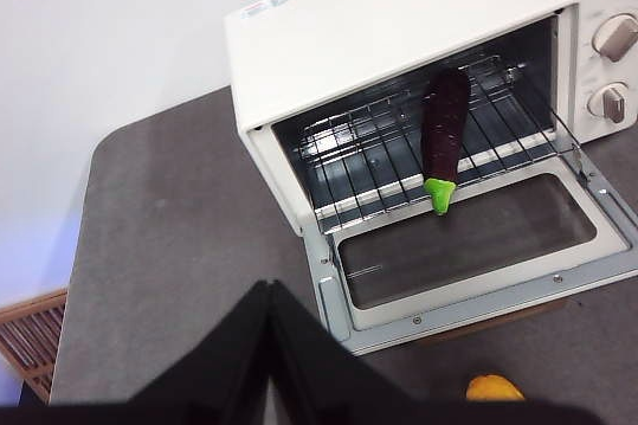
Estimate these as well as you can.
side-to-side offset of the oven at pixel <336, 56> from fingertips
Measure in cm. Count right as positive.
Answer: 6.1
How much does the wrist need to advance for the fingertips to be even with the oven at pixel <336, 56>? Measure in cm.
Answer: 39.7
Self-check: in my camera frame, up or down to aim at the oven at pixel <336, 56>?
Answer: up
